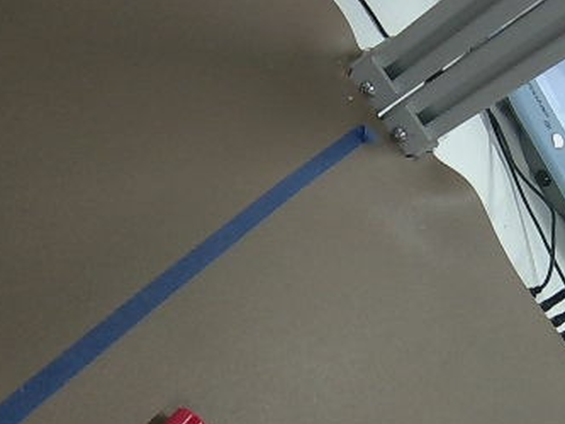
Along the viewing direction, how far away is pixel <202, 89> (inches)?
Approximately 16.2 inches
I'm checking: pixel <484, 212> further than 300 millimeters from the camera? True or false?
True
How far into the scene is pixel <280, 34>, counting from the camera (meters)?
Approximately 0.462 meters
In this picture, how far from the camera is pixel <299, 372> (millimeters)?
Approximately 377 millimeters
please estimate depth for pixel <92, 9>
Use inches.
Approximately 15.4 inches
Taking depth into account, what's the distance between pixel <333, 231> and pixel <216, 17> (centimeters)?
Approximately 13.1 centimeters
